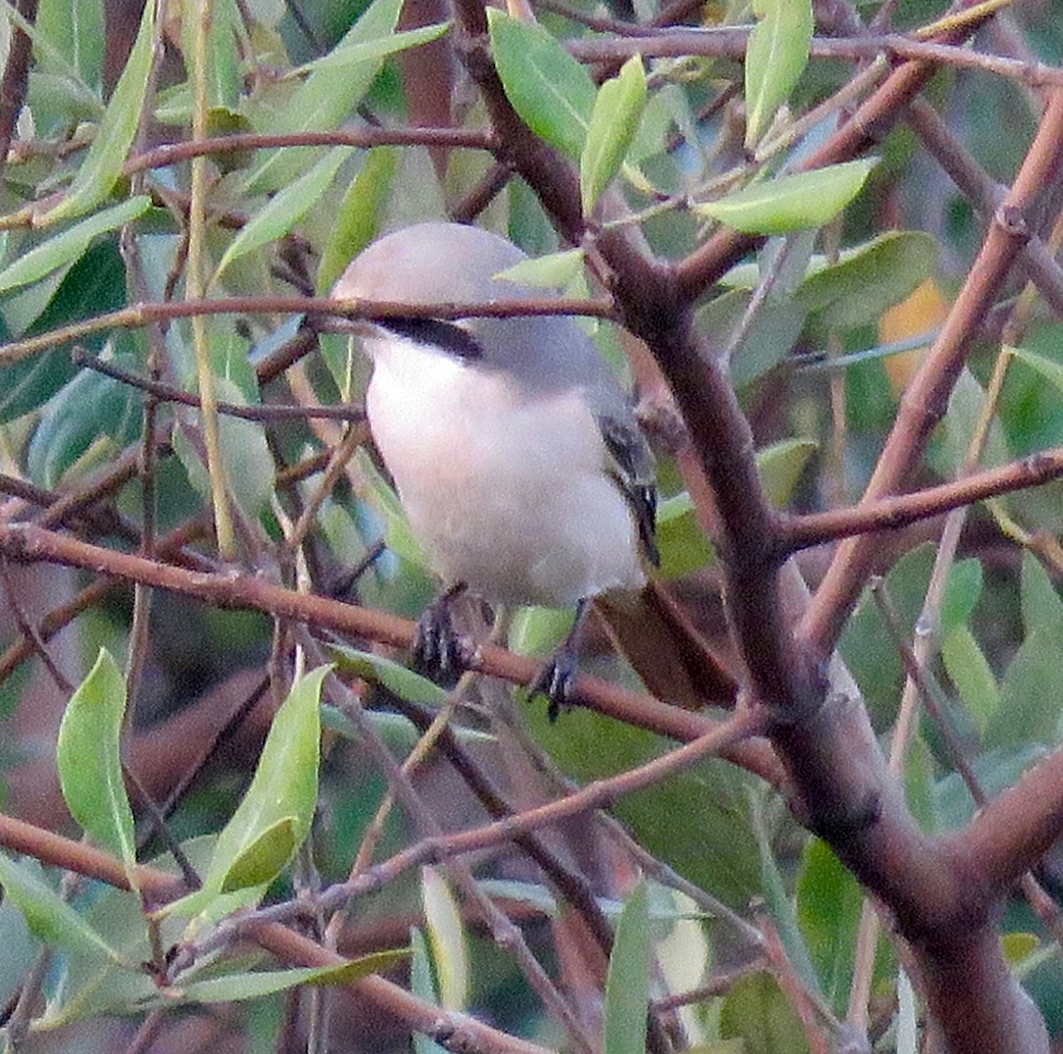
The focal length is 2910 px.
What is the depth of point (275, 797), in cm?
43.4
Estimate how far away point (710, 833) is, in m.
0.555
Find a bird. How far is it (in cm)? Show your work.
Position in the image: (503, 439)
Edges: (414, 227), (570, 690)
Size in pixels = sqrt((570 - 414)^2 + (690 - 227)^2) = 489 px
Physical size: about 10.1 cm
Distance = focal length * physical size / size in pixels = 2910 * 10.1 / 489 = 60.1 cm
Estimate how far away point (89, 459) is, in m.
0.590
